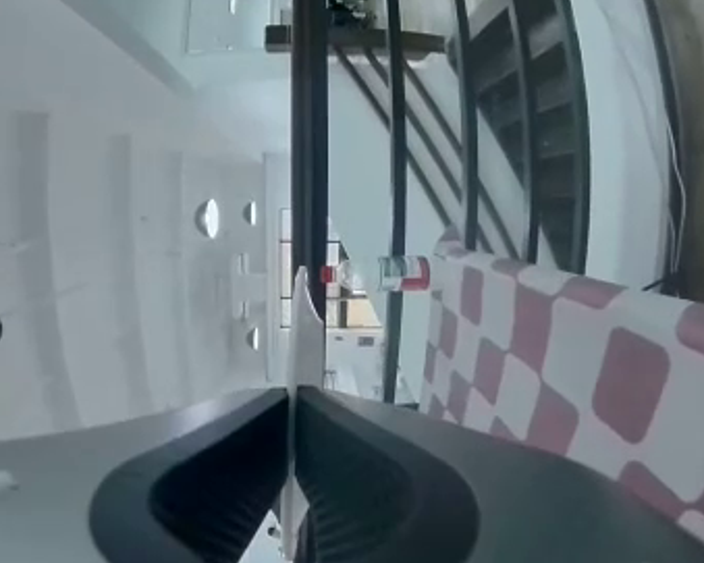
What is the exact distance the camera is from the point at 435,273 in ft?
2.04

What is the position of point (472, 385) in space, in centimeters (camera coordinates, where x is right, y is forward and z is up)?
(20.3, 51.9, -17.4)

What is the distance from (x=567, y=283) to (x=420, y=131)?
2.15m

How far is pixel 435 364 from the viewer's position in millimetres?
679

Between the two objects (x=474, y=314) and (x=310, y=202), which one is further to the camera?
(x=310, y=202)

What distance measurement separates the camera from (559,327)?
326 millimetres

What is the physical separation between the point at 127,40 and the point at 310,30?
76.76 inches

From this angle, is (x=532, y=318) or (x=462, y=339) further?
(x=462, y=339)

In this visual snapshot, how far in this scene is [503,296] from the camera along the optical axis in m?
0.43

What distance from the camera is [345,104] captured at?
2.09 metres

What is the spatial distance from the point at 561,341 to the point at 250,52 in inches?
147.70

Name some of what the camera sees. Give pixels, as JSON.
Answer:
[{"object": "plate", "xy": [304, 343]}]

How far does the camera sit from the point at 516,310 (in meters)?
0.41

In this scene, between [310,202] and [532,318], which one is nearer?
[532,318]

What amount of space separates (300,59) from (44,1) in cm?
161.6

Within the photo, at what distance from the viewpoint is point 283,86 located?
3.03 metres

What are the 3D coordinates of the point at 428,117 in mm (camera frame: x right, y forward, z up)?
(602, 2158, 1198)

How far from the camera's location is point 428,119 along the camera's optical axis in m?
2.16
